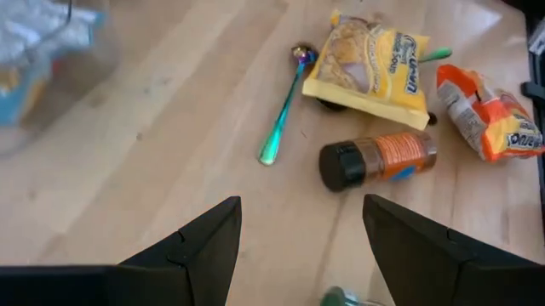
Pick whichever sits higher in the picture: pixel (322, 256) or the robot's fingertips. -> The robot's fingertips are higher in the picture.
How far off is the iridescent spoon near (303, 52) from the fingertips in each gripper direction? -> 0.022 metres to the right, 0.060 metres up and 0.246 metres forward to get there.
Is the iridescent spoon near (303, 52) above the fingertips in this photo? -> Yes.
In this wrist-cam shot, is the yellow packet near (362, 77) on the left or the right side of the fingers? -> Right, as far as I can tell.
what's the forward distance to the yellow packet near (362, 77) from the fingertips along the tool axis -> Roughly 0.184 metres.
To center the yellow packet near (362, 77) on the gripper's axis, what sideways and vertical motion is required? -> The alignment correction needed for the yellow packet near (362, 77) in the gripper's own frame is 0.075 metres to the right and 0.035 metres up.
